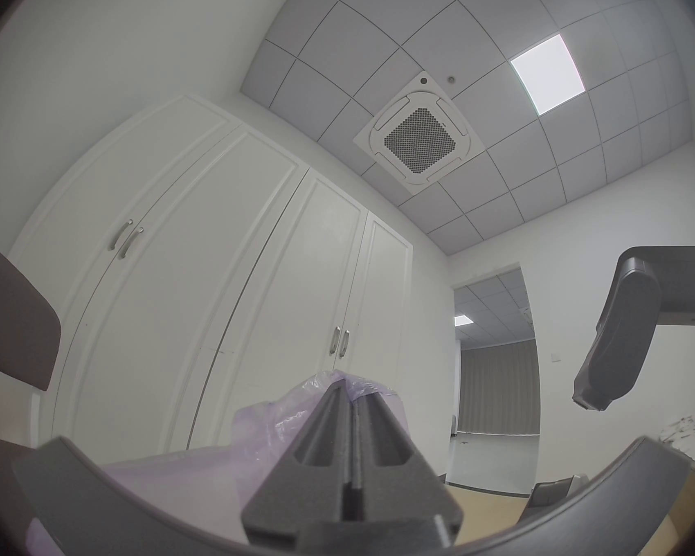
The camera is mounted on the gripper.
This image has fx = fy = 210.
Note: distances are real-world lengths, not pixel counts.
Operator: Distance from the spot at pixel (x=300, y=147) to the spot at pixel (x=410, y=390)? Reply in plain English.
Robot: The direct distance between the spot at pixel (x=410, y=390) and the spot at pixel (x=300, y=147) works out to 2.48 meters.
Operator: What's the range from the camera to the spot at pixel (x=509, y=132)? Reply in plain English.
Robot: From the lens, the spot at pixel (x=509, y=132) is about 1.34 meters away.
Operator: Give the 3D distance separating the spot at pixel (x=479, y=146) and the spot at pixel (x=167, y=248). Reply in plain English.
Robot: In the real scene, the spot at pixel (x=479, y=146) and the spot at pixel (x=167, y=248) are separated by 2.32 meters, point to point.
